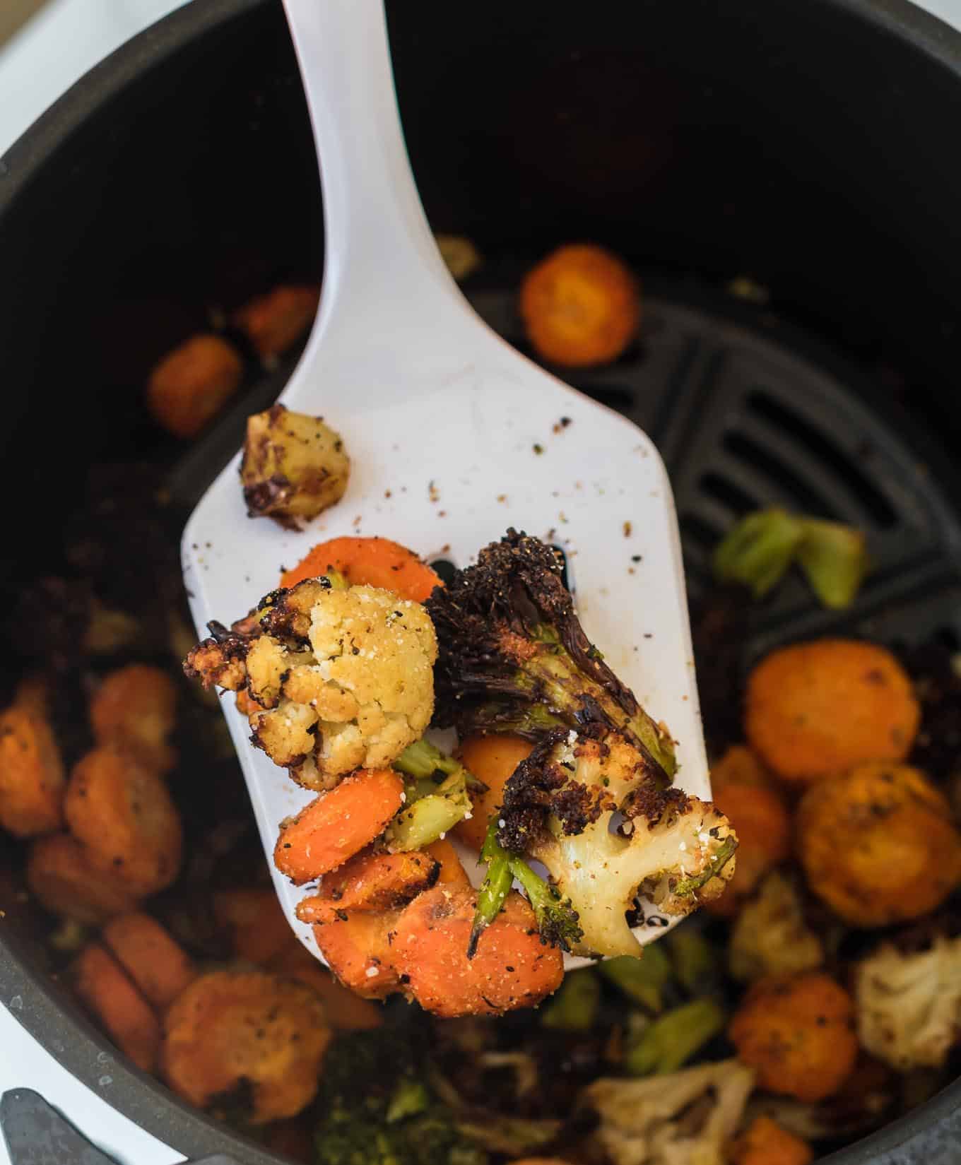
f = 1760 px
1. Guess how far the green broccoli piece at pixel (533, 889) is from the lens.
~26.5 centimeters
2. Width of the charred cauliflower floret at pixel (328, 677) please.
~3.1 centimeters
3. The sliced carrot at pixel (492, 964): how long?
~2.6 centimeters
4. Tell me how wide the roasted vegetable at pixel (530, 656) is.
~2.7 centimeters
